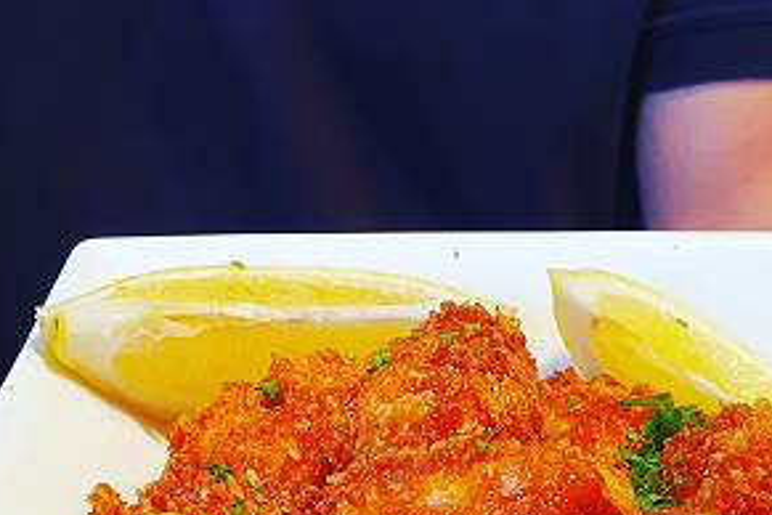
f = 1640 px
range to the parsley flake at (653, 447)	33.0 cm
